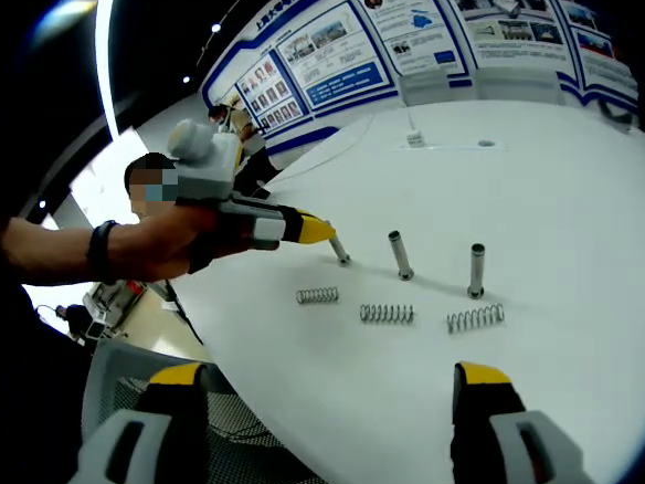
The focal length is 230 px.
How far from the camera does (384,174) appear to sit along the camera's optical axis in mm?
449

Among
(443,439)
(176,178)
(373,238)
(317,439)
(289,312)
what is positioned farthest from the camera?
(373,238)

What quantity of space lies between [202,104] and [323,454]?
5.417 metres

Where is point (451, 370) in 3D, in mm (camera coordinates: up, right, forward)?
(-99, 101, 141)

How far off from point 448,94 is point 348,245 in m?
1.871

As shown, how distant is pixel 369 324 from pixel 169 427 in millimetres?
194

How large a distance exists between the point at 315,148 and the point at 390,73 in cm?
162.8

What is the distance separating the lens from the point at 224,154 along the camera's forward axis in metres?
0.184

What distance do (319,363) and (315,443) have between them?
8.1 centimetres

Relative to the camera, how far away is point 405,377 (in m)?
0.156

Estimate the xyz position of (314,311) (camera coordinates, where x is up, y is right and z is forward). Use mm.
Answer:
(-79, -10, 259)

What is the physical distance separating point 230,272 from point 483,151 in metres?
0.562

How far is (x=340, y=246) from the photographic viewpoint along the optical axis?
0.272 metres

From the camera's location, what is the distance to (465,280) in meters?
0.197

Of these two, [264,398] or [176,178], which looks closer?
[176,178]

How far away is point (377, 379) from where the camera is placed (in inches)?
6.54

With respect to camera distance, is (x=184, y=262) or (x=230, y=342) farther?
(x=230, y=342)

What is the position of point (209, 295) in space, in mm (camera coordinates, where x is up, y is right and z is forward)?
(-100, -220, 404)

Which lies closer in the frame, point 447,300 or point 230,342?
point 447,300

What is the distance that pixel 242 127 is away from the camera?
221.8 cm

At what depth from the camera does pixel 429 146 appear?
0.474m

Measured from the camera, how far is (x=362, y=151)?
620mm

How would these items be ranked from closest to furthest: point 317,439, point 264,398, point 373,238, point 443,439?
point 443,439 → point 317,439 → point 264,398 → point 373,238
